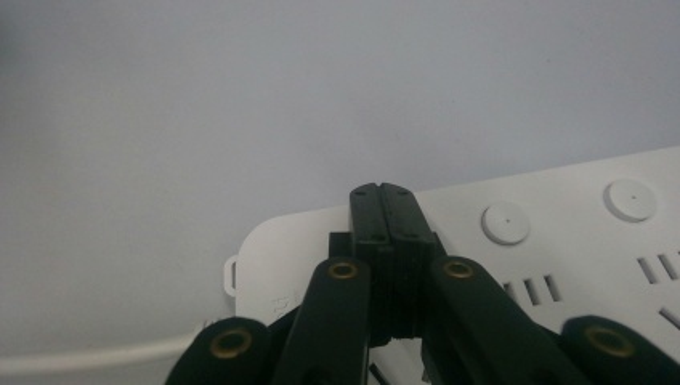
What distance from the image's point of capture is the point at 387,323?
0.251ft

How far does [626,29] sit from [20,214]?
1.065 ft

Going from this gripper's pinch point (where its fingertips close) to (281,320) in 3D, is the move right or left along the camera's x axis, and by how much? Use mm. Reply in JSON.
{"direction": "left", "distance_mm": 20}

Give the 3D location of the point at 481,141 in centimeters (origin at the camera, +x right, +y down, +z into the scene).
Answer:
(6.8, -2.4, 16.5)

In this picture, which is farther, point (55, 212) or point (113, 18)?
point (113, 18)

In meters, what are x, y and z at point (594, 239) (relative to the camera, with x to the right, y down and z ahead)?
(0.080, 0.015, 0.109)

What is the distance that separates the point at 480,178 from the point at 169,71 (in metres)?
0.175

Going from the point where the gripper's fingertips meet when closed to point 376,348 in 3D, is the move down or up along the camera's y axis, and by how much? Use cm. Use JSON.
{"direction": "down", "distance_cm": 3.1}

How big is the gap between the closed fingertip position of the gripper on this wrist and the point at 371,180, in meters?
0.048

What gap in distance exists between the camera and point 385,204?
9.0 centimetres

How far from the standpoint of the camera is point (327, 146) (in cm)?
16.8

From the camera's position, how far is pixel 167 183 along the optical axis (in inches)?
6.41

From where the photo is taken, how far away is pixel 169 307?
0.138 m

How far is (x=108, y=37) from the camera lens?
0.210m

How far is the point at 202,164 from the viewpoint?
0.546 ft

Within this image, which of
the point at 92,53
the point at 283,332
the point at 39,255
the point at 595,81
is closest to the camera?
the point at 283,332

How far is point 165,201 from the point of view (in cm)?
15.9

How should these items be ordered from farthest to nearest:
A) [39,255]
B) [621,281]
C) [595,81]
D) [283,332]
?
[595,81]
[39,255]
[621,281]
[283,332]

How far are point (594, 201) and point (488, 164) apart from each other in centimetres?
5.0

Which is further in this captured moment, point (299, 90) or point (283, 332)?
point (299, 90)

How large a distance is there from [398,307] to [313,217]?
0.163 feet

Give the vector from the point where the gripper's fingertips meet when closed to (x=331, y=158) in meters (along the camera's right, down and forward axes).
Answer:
(-0.013, -0.023, 0.052)

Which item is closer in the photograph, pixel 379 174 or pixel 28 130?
pixel 379 174

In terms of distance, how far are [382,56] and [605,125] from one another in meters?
0.115

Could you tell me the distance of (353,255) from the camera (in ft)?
0.254

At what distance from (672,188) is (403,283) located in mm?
107

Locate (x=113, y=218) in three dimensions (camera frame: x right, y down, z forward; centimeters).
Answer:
(-10.2, 1.2, 15.6)
